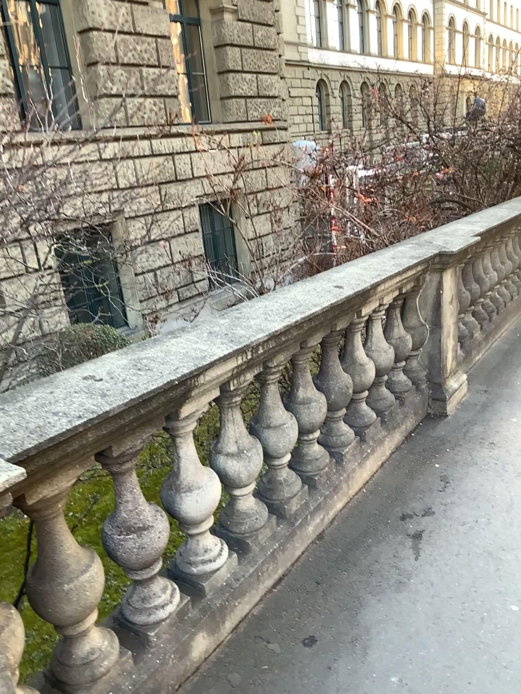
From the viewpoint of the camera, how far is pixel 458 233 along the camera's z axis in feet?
11.7

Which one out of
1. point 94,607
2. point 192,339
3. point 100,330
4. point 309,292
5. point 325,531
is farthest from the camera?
point 325,531

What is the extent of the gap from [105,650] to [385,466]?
1819 mm

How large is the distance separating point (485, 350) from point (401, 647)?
305cm

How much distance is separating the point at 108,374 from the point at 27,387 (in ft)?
0.68

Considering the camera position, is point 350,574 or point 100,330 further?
point 350,574

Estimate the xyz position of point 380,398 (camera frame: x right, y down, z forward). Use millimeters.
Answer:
(653, 321, 3111)

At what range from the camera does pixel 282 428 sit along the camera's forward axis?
2381 mm

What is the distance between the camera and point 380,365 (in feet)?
10.2

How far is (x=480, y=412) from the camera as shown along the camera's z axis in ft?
11.7

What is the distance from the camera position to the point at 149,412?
1591 mm

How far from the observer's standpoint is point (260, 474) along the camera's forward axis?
2361 millimetres

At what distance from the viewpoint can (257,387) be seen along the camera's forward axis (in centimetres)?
218

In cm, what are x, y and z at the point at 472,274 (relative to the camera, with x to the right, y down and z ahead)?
(162, -50, 438)

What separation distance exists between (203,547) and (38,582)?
24.9 inches

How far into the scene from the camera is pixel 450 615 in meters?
2.03

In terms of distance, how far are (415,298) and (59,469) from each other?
2545 mm

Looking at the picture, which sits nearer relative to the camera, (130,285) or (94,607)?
(94,607)

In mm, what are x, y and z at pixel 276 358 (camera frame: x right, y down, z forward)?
(67, 71, 2195)

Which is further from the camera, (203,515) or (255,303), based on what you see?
(255,303)

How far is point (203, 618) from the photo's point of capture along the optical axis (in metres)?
1.92

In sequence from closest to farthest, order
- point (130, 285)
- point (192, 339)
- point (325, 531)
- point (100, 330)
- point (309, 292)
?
point (192, 339) → point (100, 330) → point (130, 285) → point (309, 292) → point (325, 531)

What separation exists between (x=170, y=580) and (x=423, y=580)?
0.98m
